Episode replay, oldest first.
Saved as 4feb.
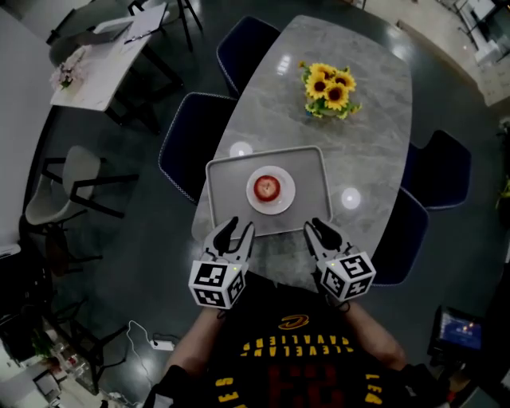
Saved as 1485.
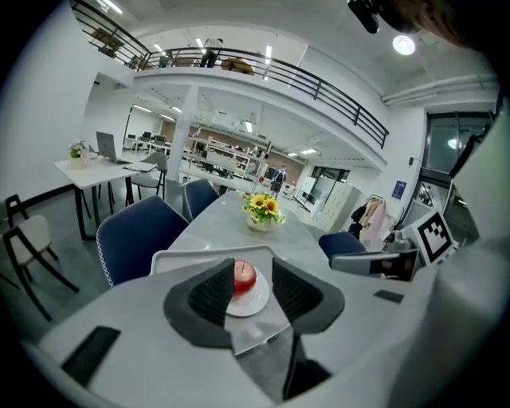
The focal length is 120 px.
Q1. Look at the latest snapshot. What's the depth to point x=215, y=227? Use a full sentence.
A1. From where the picture was taken, point x=215, y=227 is about 49 centimeters away.

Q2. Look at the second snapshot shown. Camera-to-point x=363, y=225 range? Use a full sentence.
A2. Point x=363, y=225 lies at roughly 237 centimeters from the camera.

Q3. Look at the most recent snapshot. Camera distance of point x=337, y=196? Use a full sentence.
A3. The camera depth at point x=337, y=196 is 373 centimeters.

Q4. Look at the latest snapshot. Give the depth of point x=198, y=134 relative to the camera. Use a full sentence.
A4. Point x=198, y=134 is at a depth of 255 centimeters.

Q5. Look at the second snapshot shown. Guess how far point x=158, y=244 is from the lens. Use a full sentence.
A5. From where the picture was taken, point x=158, y=244 is about 34 centimeters away.

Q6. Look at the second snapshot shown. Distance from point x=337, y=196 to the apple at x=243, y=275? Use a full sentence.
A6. The distance separating the apple at x=243, y=275 and point x=337, y=196 is roughly 462 centimeters.

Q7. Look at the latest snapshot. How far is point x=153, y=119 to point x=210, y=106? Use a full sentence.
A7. The distance separating point x=153, y=119 and point x=210, y=106 is roughly 313 centimeters.

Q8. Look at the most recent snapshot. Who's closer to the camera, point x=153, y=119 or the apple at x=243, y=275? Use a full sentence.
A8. Of point x=153, y=119 and the apple at x=243, y=275, the shallower in depth is the apple at x=243, y=275.

